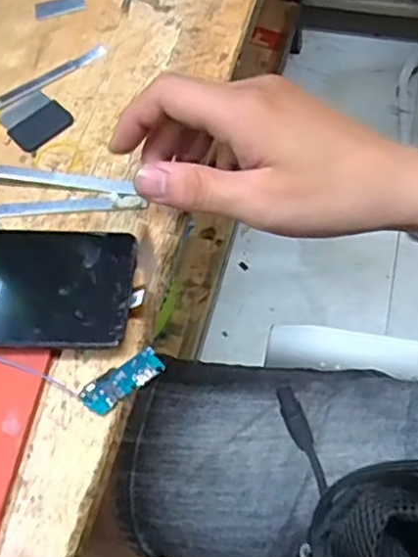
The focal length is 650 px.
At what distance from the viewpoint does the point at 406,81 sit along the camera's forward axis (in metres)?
1.39

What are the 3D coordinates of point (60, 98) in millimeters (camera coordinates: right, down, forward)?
(-102, -124, 450)

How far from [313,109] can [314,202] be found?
49mm

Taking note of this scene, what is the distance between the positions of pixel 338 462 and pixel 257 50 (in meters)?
1.00

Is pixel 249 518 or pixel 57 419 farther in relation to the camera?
pixel 249 518

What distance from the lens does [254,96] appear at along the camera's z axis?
305 mm

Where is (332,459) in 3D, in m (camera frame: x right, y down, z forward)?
(0.085, 0.124, 0.450)

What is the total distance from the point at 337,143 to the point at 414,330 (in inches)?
33.85

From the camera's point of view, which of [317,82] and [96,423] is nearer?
[96,423]

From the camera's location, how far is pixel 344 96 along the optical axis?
4.543ft

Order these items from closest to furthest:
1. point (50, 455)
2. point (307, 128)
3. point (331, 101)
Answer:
point (307, 128) < point (50, 455) < point (331, 101)

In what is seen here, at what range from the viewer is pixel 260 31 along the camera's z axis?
128.1cm

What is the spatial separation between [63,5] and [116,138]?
214mm

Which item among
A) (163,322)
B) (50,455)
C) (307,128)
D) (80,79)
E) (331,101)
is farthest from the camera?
(331,101)

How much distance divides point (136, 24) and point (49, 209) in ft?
0.56

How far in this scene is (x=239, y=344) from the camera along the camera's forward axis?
3.745 feet

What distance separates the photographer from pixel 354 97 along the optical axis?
1.38 m

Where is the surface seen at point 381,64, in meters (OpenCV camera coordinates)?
(0.396, -0.493, 1.455)

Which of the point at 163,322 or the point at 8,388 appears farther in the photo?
the point at 163,322

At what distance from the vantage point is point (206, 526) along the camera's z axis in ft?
1.59

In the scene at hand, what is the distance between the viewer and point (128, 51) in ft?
1.52

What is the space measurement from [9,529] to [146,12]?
1.191 feet

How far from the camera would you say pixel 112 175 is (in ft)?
1.36
